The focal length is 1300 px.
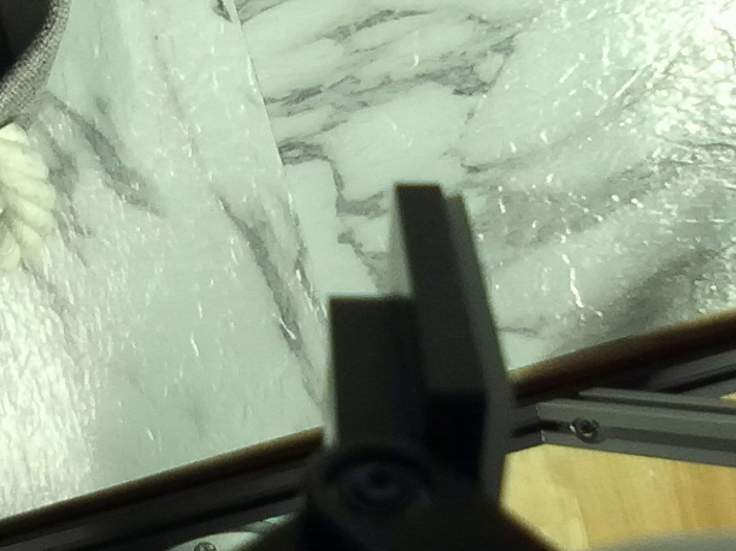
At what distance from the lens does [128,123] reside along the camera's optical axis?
50.9 centimetres

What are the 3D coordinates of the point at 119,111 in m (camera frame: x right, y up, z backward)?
(-0.098, 0.065, -0.507)

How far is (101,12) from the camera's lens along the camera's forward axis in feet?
1.623

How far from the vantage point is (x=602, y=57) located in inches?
20.70

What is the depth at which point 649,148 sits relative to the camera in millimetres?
539

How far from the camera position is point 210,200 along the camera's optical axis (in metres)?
0.522

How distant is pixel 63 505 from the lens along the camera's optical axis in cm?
55.1

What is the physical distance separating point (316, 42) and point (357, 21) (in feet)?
0.059

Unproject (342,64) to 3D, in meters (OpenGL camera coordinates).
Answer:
(-0.011, 0.084, -0.513)

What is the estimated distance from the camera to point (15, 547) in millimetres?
548

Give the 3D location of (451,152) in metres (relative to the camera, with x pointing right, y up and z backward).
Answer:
(0.033, 0.050, -0.529)

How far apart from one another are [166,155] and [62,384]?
10.7 cm

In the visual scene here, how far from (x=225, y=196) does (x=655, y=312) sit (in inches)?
7.43

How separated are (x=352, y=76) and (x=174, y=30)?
0.238 feet

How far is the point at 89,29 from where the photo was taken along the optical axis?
0.496m

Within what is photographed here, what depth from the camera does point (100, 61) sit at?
50.0 cm

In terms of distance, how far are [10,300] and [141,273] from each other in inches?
2.15
